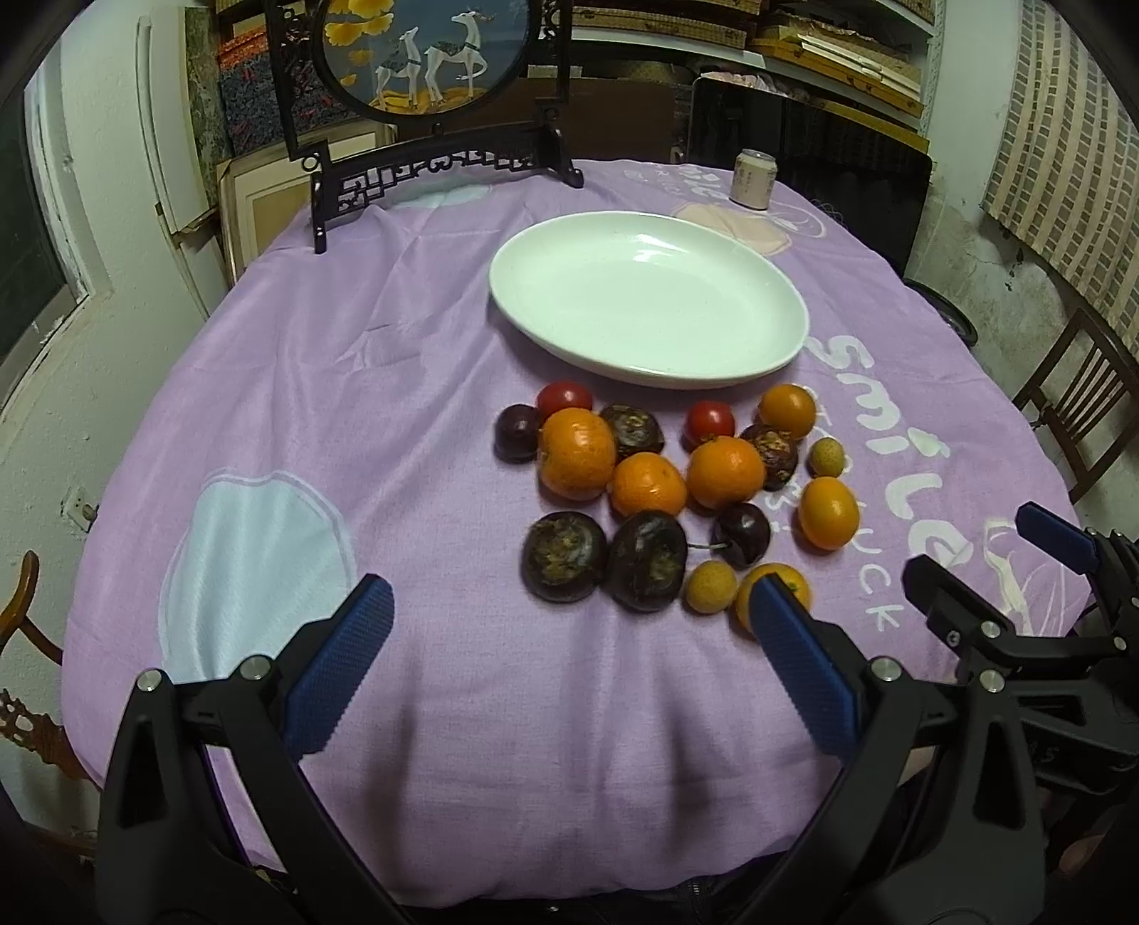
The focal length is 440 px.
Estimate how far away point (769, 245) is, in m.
0.448
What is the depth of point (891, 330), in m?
0.354
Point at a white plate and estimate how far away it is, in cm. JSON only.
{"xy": [634, 297], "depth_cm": 34.3}
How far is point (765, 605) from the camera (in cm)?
9.6
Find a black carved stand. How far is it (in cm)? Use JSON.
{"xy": [346, 184], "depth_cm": 45.8}
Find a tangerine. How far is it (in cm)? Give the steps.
Pixel: (575, 441)
Edge pixels: (576, 408), (576, 500)
Apparent size = 500 - 408 = 92 px
True size ≈ 4.5 cm
Depth = focal length · true size / apparent size = 440 · 4.5 / 92 = 21.5 cm
